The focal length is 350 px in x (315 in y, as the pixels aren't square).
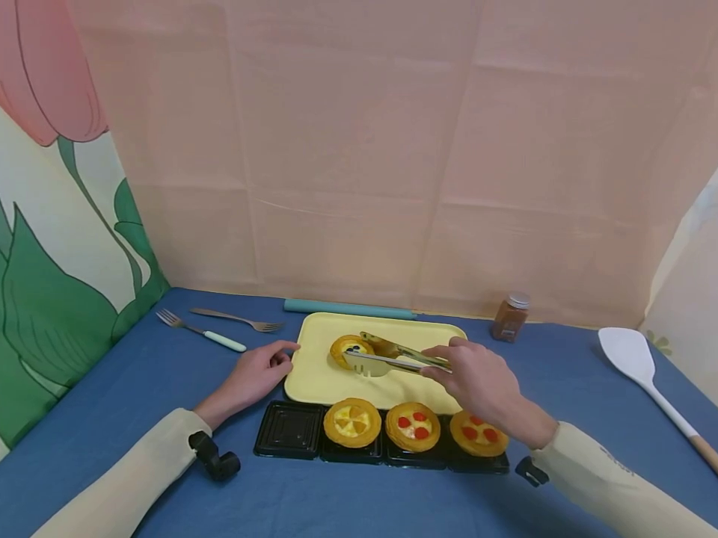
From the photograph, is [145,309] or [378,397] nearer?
[378,397]

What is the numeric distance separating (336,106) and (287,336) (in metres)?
0.425

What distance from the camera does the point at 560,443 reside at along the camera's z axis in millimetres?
339

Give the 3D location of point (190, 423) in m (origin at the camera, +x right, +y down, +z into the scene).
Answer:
(-0.192, 0.197, 0.412)

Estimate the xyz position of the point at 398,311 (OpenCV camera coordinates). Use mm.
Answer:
(83, 98, 730)

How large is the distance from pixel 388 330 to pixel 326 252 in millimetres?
201

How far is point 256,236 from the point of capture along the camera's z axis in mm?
658

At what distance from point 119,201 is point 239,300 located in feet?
0.918

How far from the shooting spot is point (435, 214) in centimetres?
62.7

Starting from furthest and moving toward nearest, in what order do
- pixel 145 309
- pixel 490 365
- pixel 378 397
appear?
pixel 145 309 > pixel 378 397 > pixel 490 365

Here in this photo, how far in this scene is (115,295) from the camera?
1.896ft

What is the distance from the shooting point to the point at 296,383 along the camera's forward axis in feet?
1.771

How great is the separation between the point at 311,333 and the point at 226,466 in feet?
0.902

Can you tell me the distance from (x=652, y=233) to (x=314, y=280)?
650 millimetres

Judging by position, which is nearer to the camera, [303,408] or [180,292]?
[303,408]

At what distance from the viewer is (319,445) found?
462 millimetres

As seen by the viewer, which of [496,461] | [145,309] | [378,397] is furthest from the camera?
[145,309]

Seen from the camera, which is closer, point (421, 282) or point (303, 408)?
point (303, 408)

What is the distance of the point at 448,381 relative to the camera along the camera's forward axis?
0.438 meters

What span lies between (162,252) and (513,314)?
67.3 centimetres

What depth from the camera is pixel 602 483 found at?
316 mm

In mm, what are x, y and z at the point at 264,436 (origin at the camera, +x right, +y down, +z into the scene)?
(-122, 242, 465)

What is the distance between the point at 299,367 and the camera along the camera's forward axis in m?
0.573
